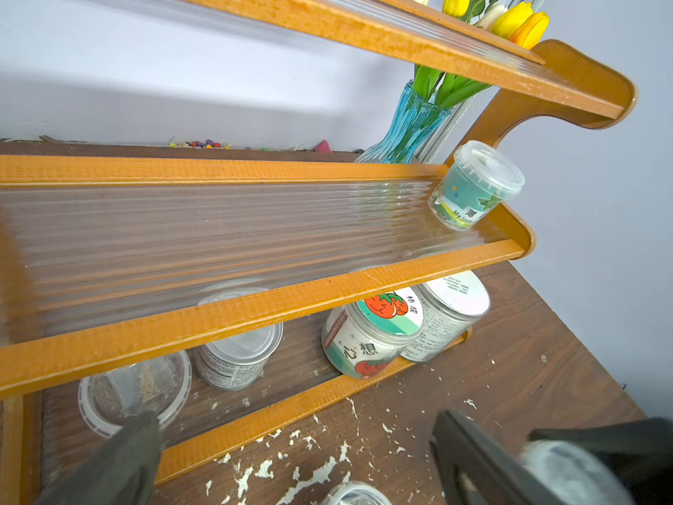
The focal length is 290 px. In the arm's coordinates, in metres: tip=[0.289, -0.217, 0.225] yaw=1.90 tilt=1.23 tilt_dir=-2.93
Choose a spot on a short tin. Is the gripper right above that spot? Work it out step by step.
Short tin: at (241, 358)
Where the gripper would land: (212, 500)
Error right in the picture ≈ -0.001 m
Error up in the picture ≈ 0.081 m
Picture right, in the arm's axes = (cos(yaw), sin(yaw)) = (cos(1.90), sin(1.90)) = (-0.323, 0.946)
Picture up, in the arm's axes = (-sin(yaw), cos(yaw)) = (-0.946, -0.323)
Move = error right × picture right + error up × picture up = -0.001 × (-0.323, 0.946) + 0.081 × (-0.946, -0.323) = (-0.076, -0.027) m
Goal = tip + move = (0.289, -0.217) + (-0.076, -0.027) = (0.213, -0.244) m
Distance to move = √((-0.076)² + (-0.027)²) = 0.081 m
Lined up (within 0.02 m)? 0.081 ≥ 0.02, so no
